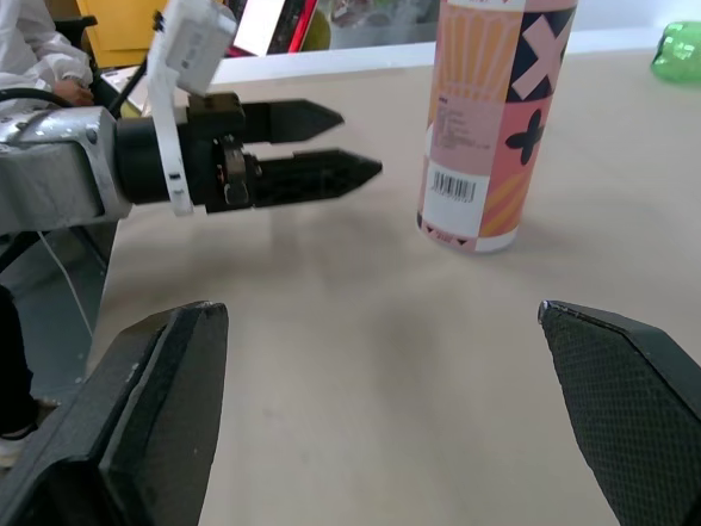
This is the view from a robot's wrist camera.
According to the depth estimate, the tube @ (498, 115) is 9.6 inches from the camera.
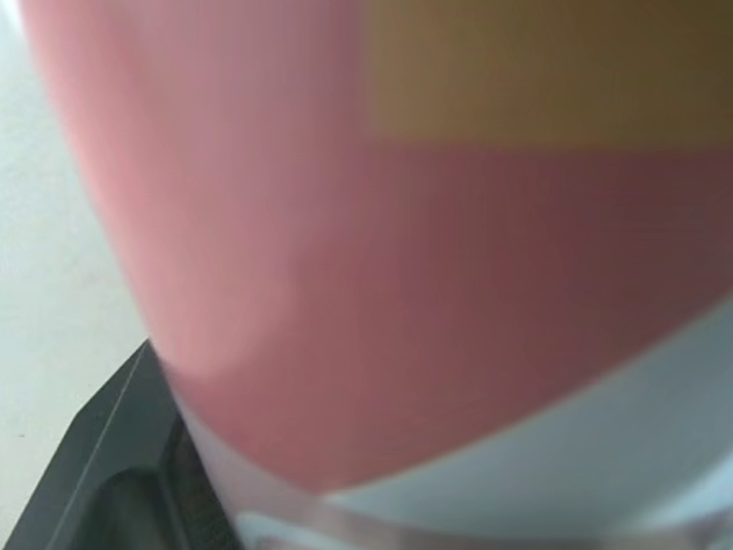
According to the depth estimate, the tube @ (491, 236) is 1.8 inches from the camera.
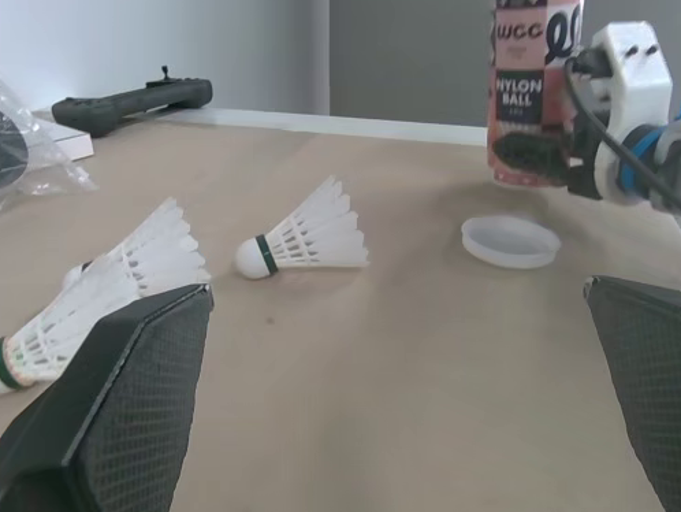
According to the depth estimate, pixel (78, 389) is 2.4 inches from the camera.
